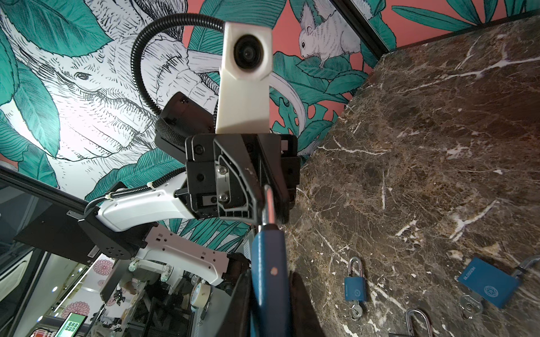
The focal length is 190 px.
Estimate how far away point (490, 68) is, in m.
0.333
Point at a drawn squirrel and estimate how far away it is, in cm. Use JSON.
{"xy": [329, 40], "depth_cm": 63.8}
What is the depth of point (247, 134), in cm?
15.4
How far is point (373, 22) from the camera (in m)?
0.595
